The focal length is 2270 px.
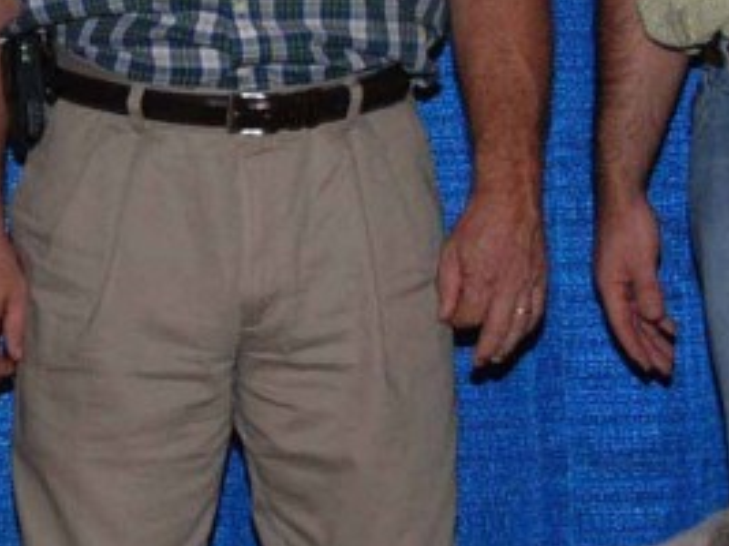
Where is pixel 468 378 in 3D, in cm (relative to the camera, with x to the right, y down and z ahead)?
(21, 21, 461)

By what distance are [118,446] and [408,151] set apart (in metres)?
0.67

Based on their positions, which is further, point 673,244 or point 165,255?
point 673,244

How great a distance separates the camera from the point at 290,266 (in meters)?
3.61

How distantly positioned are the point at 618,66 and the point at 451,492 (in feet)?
2.52

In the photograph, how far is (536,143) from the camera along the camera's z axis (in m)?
3.72

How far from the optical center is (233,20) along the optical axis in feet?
11.9

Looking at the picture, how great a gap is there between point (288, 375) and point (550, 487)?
112cm

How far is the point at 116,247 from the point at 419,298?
0.49 m

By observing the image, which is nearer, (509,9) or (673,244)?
(509,9)

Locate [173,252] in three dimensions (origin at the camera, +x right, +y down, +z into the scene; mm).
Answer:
(-302, -32, 3590)

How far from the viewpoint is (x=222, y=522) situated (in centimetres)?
465

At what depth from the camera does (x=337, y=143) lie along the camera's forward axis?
3635 mm

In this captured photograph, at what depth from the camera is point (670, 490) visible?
4620 mm

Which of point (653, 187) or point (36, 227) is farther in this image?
point (653, 187)

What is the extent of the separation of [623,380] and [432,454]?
3.45 feet

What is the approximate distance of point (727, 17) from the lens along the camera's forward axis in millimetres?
3510

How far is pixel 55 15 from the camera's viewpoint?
3.67 m

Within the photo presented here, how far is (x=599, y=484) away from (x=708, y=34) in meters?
1.32

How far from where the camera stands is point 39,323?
3.66 meters

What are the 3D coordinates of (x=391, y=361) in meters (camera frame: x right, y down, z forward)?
(0.04, 0.14, 3.63)
